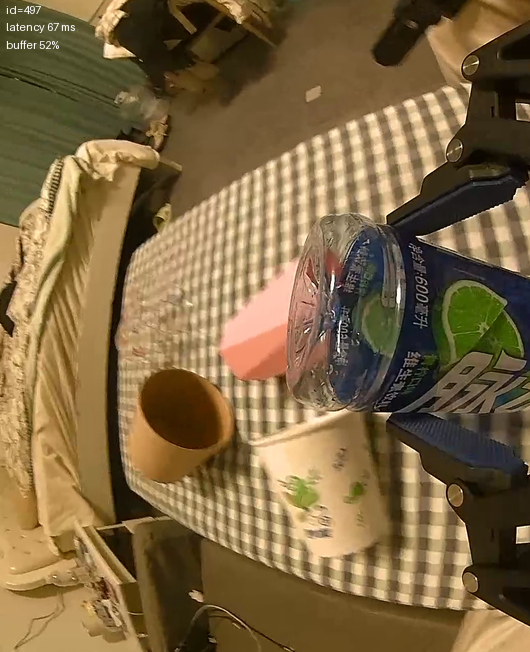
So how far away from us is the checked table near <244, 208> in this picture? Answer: 0.319 metres
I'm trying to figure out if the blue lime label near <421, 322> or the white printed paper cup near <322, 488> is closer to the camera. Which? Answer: The blue lime label
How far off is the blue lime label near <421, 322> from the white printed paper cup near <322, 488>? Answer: 0.111 metres
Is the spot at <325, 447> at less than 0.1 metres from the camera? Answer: No
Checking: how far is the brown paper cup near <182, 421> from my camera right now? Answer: 0.311 metres
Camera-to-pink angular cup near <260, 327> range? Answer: 0.199 metres
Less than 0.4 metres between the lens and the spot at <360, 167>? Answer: Yes
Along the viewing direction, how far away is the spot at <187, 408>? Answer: 0.307 metres
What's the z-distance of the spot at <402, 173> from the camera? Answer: 0.201 metres
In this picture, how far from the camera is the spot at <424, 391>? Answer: 0.091 metres
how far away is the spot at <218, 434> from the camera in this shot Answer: 0.286 metres
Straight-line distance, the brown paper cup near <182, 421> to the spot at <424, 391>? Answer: 0.270 metres
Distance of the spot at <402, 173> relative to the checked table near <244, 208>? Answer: 0.170 metres
